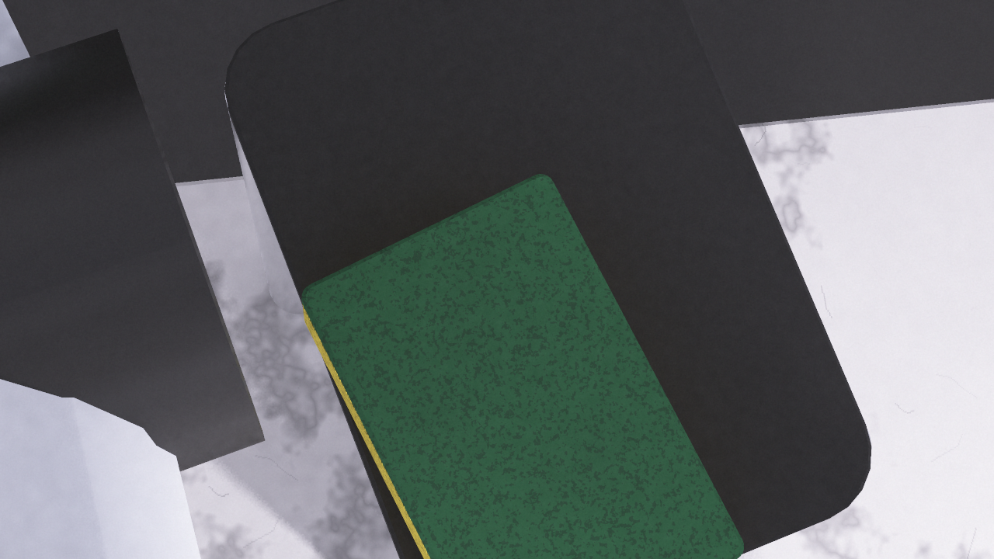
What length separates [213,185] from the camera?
73.0 cm

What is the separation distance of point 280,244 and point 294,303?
254 millimetres

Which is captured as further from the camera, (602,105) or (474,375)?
(602,105)

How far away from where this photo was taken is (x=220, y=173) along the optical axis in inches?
59.87

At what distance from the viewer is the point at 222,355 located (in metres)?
0.314

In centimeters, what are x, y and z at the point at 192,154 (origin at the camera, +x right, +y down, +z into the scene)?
(-25.9, -10.6, 152.2)

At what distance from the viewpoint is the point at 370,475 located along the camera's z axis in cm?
43.9

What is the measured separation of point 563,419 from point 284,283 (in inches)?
10.48

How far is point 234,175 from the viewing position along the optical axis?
59.90 inches

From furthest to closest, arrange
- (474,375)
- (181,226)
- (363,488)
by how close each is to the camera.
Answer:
(363,488)
(474,375)
(181,226)

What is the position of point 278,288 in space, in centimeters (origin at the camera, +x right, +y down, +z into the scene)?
(-8.2, 0.3, 67.6)

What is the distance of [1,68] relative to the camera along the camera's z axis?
331 millimetres

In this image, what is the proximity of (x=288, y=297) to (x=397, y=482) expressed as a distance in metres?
0.290

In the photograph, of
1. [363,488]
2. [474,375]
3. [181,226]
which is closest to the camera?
[181,226]

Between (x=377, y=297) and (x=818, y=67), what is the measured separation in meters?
1.226

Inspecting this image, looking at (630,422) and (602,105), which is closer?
(630,422)

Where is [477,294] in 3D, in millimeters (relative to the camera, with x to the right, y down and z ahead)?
(-4, 4, 416)

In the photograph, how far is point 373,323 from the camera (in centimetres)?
41.2

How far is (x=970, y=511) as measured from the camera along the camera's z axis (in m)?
0.732

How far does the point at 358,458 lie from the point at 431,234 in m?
0.311

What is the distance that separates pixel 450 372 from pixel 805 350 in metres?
0.098

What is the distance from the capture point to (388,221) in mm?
451
